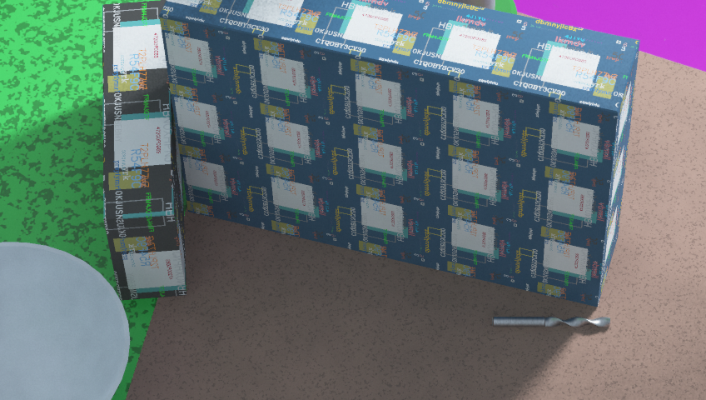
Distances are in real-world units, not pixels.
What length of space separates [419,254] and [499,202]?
0.09m

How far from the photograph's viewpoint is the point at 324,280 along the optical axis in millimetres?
1377

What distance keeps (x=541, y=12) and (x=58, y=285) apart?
1.27 meters

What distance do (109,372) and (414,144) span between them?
22.8 cm

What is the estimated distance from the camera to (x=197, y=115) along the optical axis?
1327mm

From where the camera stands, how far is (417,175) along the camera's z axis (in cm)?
130.7

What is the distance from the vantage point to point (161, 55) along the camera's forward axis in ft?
4.53

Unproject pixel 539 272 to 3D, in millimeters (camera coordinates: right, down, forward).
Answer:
(115, 45, 1348)

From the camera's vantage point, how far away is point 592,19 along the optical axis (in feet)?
8.24

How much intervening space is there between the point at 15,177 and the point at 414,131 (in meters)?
0.30

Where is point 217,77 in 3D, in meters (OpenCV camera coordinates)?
(-0.080, -0.072, 1.291)

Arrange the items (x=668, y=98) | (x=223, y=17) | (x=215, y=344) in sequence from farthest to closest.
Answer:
(x=668, y=98), (x=215, y=344), (x=223, y=17)

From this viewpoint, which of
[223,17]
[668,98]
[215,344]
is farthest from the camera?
[668,98]

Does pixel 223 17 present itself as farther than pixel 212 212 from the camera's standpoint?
No

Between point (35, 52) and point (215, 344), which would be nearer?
point (215, 344)

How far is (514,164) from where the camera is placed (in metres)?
1.27

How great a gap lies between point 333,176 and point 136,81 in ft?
0.46

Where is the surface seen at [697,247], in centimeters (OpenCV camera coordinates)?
(21.8, 3.0, 138.4)

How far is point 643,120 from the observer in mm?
1448

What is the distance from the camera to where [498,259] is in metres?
1.35

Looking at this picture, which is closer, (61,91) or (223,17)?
(223,17)

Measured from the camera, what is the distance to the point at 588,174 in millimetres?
1258

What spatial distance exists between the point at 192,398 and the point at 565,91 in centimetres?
30.2
